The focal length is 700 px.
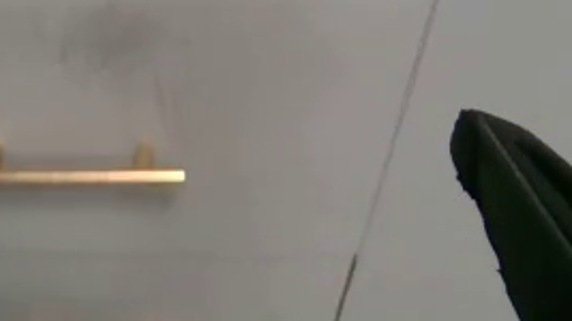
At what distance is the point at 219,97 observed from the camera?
1.545 feet

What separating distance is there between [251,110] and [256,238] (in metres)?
0.147

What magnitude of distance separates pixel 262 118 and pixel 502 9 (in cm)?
16.4

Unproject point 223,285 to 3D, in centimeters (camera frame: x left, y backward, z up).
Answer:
(5.7, -63.6, -11.2)

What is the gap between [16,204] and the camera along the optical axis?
1.669 feet

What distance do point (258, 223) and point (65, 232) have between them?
0.512 ft

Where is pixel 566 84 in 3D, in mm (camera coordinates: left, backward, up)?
(-188, -528, 53)

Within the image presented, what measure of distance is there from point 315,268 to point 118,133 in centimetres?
24.6

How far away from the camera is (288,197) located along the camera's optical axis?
1.835 feet

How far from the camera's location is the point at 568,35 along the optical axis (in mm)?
495

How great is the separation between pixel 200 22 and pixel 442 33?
0.156m

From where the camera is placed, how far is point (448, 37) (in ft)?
1.562

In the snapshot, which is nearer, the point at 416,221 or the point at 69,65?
the point at 69,65

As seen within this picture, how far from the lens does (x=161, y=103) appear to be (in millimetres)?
466

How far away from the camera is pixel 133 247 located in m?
0.577

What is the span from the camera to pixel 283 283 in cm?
65.2

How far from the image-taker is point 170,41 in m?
0.430

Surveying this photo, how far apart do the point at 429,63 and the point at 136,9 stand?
199mm

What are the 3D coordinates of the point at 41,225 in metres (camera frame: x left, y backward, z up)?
(0.193, -0.534, -0.052)

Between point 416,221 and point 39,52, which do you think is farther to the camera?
point 416,221
